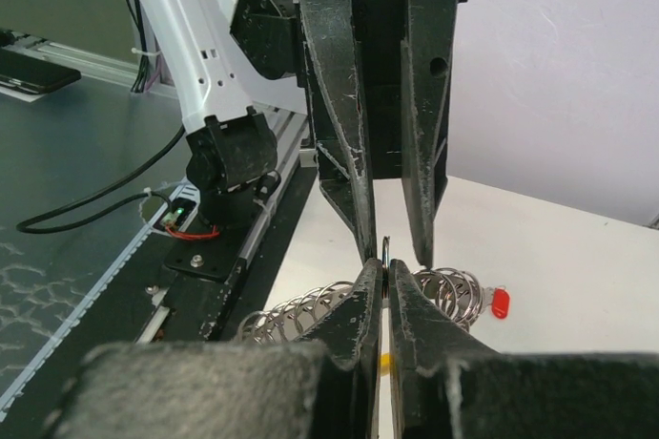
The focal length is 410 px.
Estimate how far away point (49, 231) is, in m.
0.443
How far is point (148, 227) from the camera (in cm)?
48.4
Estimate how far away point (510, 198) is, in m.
0.731
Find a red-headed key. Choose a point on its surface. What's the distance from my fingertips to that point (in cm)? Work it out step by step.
Where the fingertips would meet: at (385, 269), depth ≈ 14.9 cm
Red-headed key: at (500, 303), depth ≈ 53.2 cm
Forward = object depth - fingertip depth = 53.2 - 14.9 = 38.3 cm
Right of the fingertips ≈ 14.4 cm
Down from the fingertips ≈ 8.8 cm
Distance = √(forward² + right² + down²) = √(38.3² + 14.4² + 8.8²) = 41.9 cm
